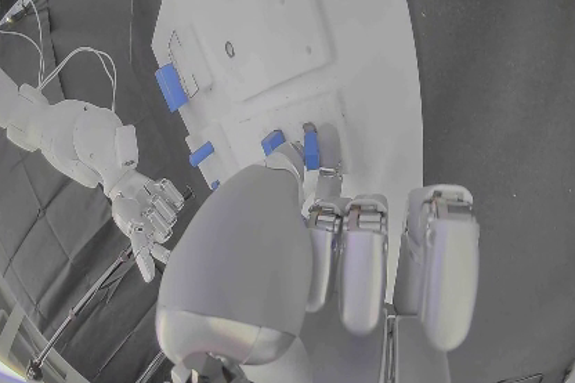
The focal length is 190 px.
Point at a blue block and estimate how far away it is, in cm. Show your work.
Position in the image: (176, 97)
Edges: (163, 66), (180, 107)
Size in the image = sqrt((180 - 163)**2 + (107 - 66)**2) = 44 px
Physical size ~ 6.0 cm
Distance from the camera = focal length * physical size / size in the image = 190 * 6.0 / 44 = 25.9 cm
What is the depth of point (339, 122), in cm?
12.3
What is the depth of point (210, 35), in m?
0.16
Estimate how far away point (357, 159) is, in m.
0.13
